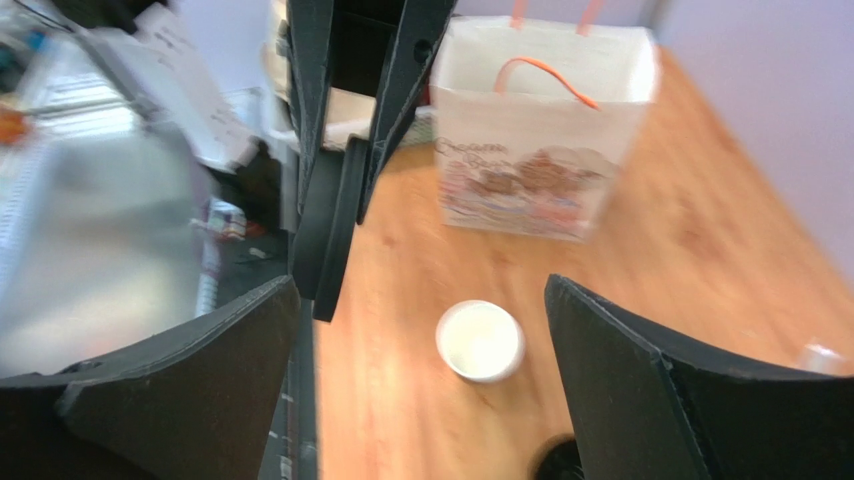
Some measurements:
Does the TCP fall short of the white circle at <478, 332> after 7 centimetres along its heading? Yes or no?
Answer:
Yes.
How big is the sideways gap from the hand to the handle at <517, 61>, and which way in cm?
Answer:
My estimate is 11 centimetres right.
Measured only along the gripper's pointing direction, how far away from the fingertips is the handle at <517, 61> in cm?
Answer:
That'd be 39 centimetres.
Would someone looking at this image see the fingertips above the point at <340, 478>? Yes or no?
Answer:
Yes.
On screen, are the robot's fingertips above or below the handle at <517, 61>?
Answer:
The robot's fingertips appear below the handle at <517, 61> in the image.
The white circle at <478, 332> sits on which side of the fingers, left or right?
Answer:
It's right for the white circle at <478, 332>.
